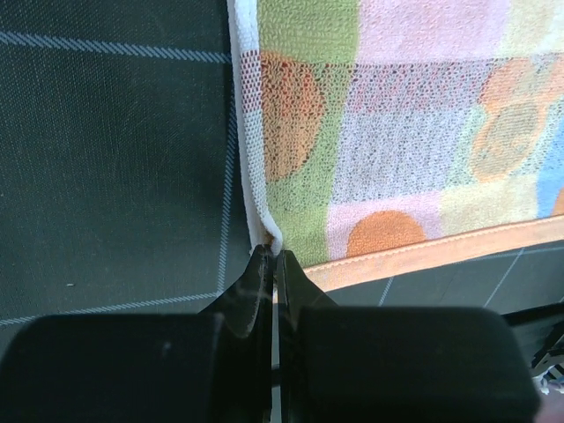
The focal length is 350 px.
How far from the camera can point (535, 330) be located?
1.068 ft

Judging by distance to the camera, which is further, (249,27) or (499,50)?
(499,50)

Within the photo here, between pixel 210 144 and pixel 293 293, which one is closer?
pixel 293 293

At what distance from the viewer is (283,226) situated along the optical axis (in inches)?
6.01

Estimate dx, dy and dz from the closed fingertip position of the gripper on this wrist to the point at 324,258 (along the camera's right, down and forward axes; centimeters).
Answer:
(2.4, 0.4, 2.3)

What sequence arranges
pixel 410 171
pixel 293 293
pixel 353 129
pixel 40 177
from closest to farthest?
pixel 293 293 < pixel 40 177 < pixel 353 129 < pixel 410 171

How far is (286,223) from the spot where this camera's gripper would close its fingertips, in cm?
1.5

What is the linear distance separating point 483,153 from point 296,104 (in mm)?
103

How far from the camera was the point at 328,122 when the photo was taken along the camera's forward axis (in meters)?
0.134

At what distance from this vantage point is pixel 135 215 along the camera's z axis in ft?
0.437

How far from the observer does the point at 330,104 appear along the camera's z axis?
0.427ft

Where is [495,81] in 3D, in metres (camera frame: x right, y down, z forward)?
(0.092, -0.057, 0.147)

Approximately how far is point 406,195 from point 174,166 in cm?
10.8

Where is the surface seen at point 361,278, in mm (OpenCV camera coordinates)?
(43, 35, 190)

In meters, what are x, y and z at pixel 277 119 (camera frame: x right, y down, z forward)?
(-0.002, -0.034, 0.126)

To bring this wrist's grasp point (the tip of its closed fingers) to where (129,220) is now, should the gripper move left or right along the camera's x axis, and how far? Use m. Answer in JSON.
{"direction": "left", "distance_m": 0.056}

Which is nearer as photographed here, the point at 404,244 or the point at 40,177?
the point at 40,177

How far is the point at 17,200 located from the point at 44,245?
20 mm

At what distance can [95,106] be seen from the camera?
108mm

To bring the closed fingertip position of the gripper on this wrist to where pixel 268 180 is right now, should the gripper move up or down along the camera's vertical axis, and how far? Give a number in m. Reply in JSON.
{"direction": "up", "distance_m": 0.031}

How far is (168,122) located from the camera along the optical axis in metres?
0.118

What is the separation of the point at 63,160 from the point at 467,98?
15.9 cm

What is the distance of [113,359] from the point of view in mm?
31

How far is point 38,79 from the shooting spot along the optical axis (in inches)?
3.93

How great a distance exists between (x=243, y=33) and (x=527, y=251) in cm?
24.7

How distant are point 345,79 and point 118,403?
4.84 inches

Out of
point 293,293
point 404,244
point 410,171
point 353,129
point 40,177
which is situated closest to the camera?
point 293,293
